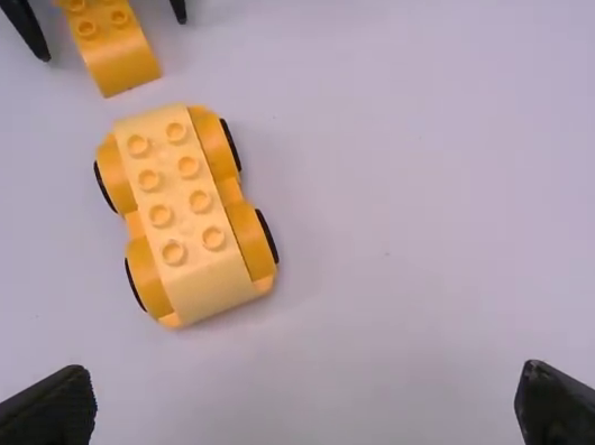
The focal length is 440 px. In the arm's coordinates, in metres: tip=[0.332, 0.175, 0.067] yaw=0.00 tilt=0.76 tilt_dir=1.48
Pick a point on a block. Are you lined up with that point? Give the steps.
Block: at (106, 30)
Spot straight below the gripper: (286, 377)
Error right in the image ≈ -0.091 m
Error up in the image ≈ 0.164 m
Image right, in the arm's axes = (cos(yaw), sin(yaw)) = (cos(0.00), sin(0.00)) = (1.000, 0.000)
Image up, in the arm's axes = (-sin(yaw), cos(yaw)) = (0.000, 1.000)
Move = error right × image right + error up × image up = -0.091 × (1.000, 0.000) + 0.164 × (0.000, 1.000) = (-0.091, 0.164) m
Goal = tip + move = (0.332, 0.175) + (-0.091, 0.164) = (0.241, 0.339) m
Distance to move = √((-0.091)² + 0.164²) = 0.188 m
Lined up (within 0.02 m)? 0.188 ≥ 0.02, so no
